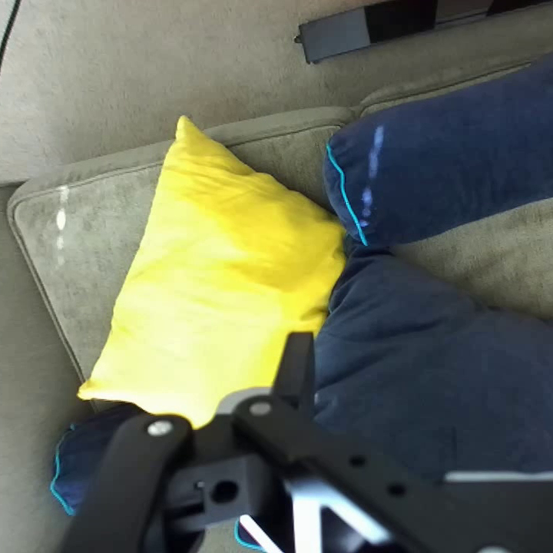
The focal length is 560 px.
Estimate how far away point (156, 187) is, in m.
0.859
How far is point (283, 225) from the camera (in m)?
0.754
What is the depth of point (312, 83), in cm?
122.5
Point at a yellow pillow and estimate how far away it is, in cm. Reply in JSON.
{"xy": [237, 266], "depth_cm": 73.6}
